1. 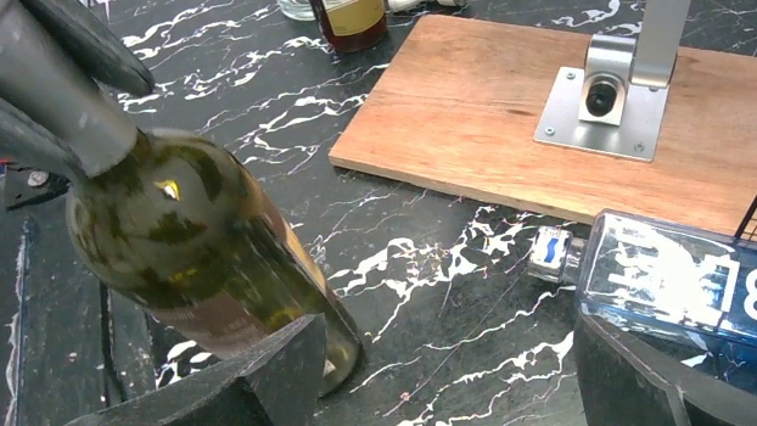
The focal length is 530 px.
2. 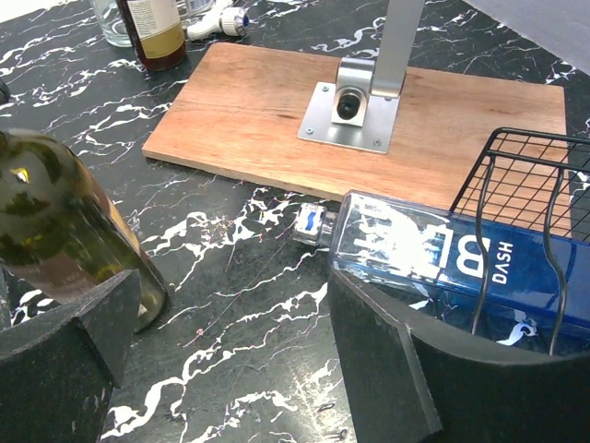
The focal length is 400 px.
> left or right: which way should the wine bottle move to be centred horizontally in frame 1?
right
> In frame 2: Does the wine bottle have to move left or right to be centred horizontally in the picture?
right
